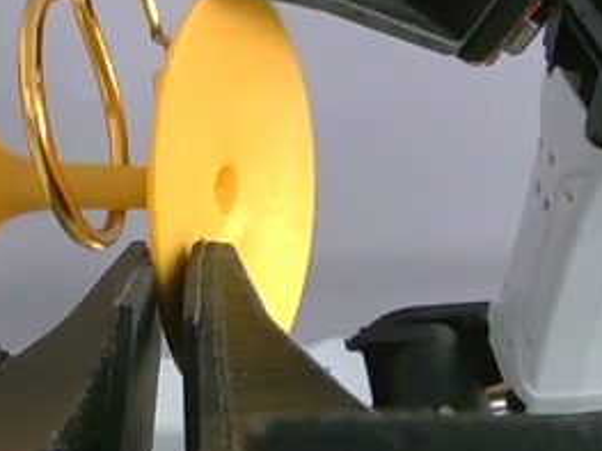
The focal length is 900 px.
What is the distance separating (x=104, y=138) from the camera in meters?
0.716

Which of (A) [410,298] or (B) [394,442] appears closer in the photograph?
(B) [394,442]

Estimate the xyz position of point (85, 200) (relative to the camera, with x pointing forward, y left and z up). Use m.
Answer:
(0.158, 0.038, 0.004)

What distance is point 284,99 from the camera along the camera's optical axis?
0.186 metres

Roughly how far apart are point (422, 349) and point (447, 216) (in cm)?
31.1

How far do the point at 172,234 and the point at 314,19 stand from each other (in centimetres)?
55.8

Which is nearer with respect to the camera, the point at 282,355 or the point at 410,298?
the point at 282,355

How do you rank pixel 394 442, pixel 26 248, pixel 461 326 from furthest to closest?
pixel 26 248 → pixel 461 326 → pixel 394 442

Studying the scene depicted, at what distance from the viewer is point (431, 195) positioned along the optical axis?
0.771 meters

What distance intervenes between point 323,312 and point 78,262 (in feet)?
0.739

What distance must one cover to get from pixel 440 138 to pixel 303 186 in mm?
559

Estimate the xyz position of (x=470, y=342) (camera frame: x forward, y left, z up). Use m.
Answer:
(0.497, -0.089, -0.062)

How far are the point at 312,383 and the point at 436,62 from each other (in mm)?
639

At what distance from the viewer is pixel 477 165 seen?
0.758 meters

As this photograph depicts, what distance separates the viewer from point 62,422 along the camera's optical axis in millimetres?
74

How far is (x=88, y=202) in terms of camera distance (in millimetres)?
158

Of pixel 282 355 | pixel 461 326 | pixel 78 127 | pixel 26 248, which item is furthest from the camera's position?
pixel 26 248

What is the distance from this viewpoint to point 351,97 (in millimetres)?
713

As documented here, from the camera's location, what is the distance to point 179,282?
14.0 cm

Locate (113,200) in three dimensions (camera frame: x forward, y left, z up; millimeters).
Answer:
(156, 33, 4)

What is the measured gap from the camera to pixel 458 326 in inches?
19.63

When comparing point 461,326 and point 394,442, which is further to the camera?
point 461,326

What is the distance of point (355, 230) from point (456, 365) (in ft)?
1.009
